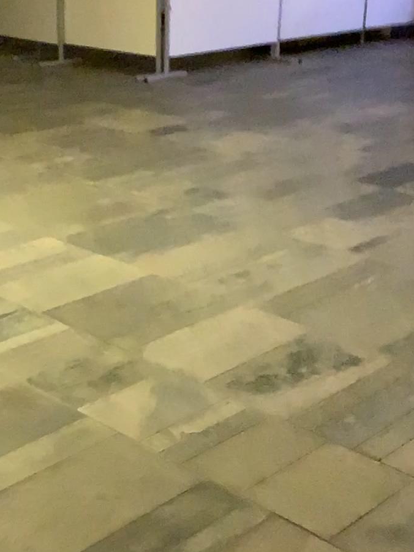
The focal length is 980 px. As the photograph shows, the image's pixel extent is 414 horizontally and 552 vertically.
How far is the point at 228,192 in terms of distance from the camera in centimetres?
394

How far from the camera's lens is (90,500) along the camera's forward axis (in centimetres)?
184

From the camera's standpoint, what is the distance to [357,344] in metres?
2.58

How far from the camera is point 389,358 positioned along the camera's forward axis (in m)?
2.50

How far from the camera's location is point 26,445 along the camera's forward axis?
202 centimetres

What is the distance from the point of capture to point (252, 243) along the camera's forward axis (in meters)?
3.35

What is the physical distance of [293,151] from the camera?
465 cm

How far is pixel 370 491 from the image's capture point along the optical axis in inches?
75.2

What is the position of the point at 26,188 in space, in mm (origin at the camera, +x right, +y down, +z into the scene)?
(-730, -356, 3915)

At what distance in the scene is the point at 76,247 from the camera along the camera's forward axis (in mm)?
3244

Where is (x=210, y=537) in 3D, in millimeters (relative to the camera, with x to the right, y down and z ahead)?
(6, 469, 1750)

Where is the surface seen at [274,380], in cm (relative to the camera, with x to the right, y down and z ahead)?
(16, 25, 236)
